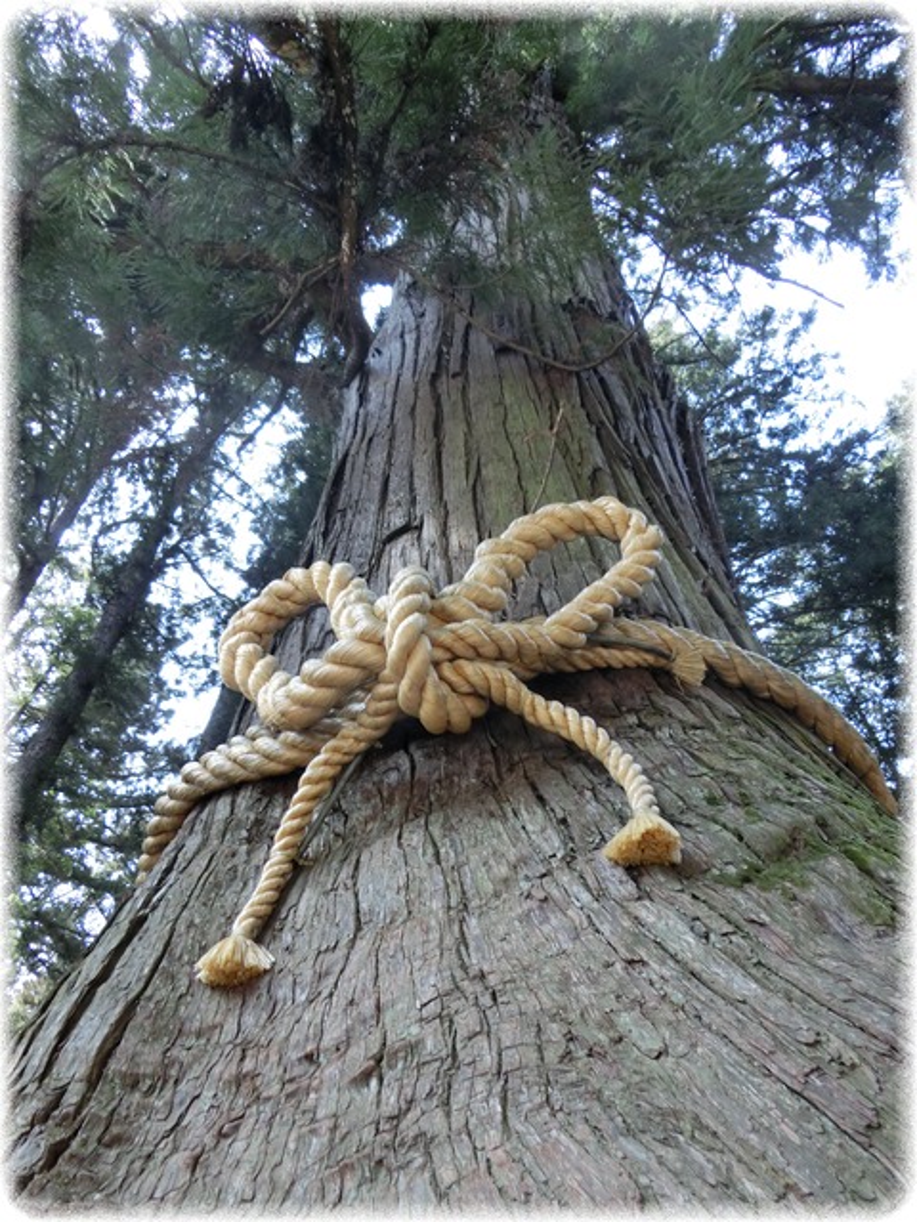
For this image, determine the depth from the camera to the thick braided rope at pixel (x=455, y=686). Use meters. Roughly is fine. 3.2 m
